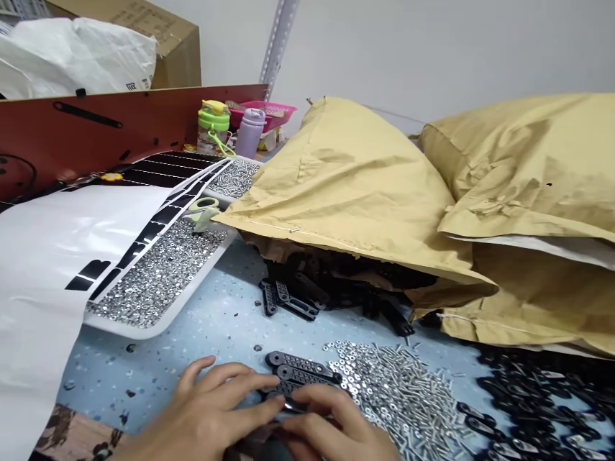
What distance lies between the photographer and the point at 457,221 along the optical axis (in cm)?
37.3

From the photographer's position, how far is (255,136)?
2.237 ft

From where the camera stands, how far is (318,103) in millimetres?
713

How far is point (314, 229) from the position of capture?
1.167 ft

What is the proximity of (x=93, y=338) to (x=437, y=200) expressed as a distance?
1.827 ft

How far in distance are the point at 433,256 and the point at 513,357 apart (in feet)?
1.010

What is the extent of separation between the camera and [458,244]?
41.0cm

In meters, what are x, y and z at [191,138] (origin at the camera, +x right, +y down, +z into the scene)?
(-0.342, -0.358, 0.613)

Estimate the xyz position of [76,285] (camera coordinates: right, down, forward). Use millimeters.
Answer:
(-248, 78, 194)

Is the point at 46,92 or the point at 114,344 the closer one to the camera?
the point at 114,344

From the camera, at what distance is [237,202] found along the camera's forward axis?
0.398 m

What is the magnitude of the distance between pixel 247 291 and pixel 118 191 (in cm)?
32.6

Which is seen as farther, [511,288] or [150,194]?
[511,288]

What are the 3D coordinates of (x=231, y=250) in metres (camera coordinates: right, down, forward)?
(-0.150, 0.052, 0.417)

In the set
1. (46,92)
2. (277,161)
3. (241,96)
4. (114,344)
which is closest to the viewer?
(114,344)

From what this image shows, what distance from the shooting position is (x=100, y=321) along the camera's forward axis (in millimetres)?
200

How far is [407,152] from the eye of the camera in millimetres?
478

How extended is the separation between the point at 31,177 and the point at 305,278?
0.491 metres

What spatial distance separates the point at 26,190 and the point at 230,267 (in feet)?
1.198

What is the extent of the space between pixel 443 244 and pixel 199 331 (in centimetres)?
39.1

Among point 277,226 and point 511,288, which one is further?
point 511,288

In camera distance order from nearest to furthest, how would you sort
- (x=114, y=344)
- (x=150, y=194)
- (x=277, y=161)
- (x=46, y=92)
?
(x=114, y=344) < (x=150, y=194) < (x=277, y=161) < (x=46, y=92)

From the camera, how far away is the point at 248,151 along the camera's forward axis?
70.9cm
